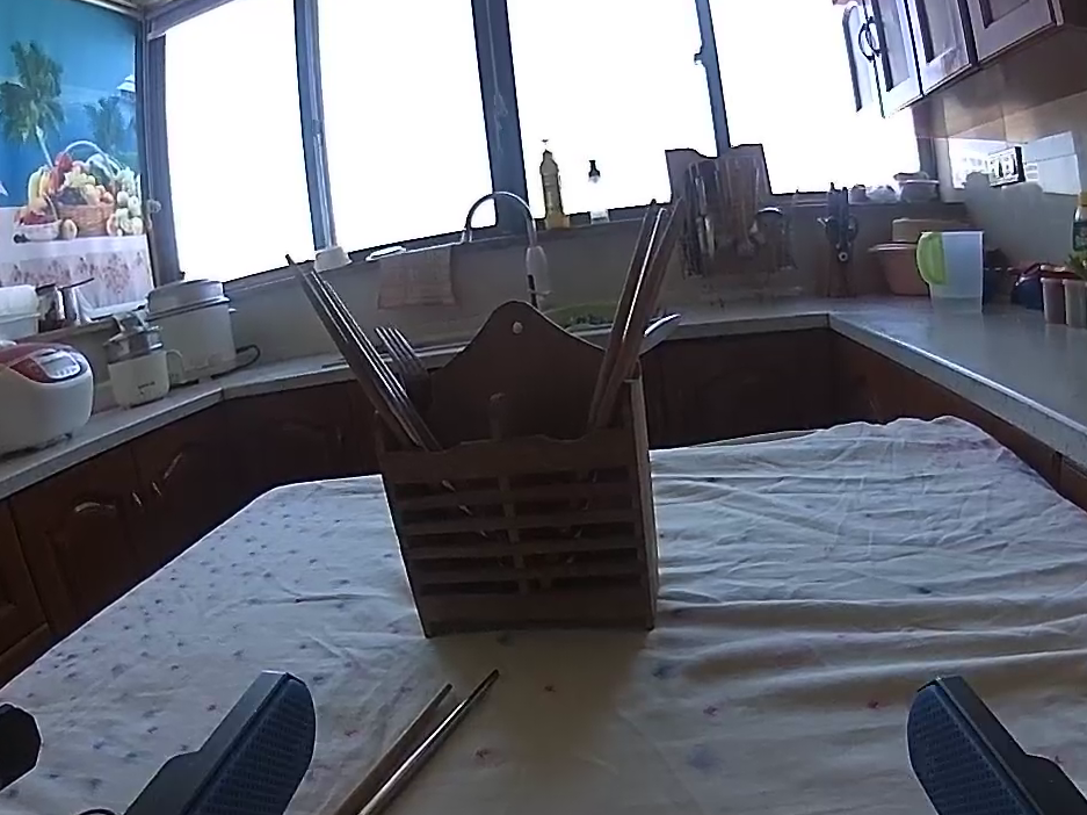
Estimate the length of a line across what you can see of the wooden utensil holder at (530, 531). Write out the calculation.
Real size ≈ 14.7 cm
Opposite edges: (395, 528), (652, 500)
Size in the image = √((652 - 395)² + (528 - 500)²) = 259 px
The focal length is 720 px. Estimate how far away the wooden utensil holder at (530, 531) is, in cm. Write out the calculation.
Distance = focal length · real size / size in the image = 720 · 14.7 / 259 = 40.9 cm
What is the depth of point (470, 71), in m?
1.985
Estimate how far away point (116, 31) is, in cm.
174.9
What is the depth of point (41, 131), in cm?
148.9
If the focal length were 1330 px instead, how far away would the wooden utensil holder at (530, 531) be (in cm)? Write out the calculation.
Distance = focal length · real size / size in the image = 1330 · 14.7 / 259 = 75.5 cm
